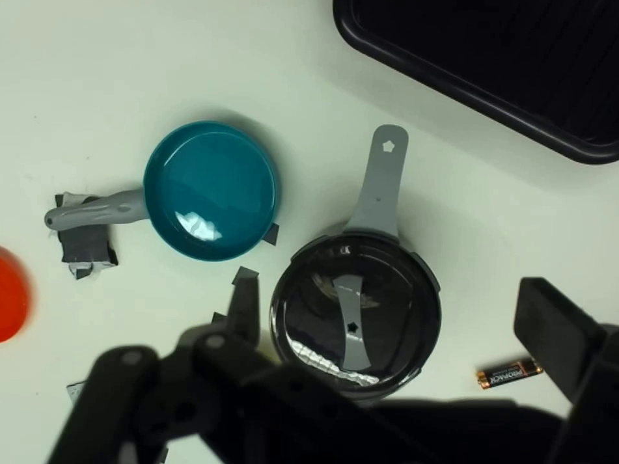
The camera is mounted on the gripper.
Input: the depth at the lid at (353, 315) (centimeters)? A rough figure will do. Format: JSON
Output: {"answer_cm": 31}
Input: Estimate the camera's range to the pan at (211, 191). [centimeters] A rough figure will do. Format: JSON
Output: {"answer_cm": 41}
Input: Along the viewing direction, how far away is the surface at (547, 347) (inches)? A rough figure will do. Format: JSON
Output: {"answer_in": 6}
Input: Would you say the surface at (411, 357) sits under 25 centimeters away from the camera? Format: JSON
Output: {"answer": false}
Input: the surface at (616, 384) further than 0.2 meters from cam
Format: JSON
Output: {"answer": false}
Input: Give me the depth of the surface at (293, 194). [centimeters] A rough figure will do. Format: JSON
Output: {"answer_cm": 40}
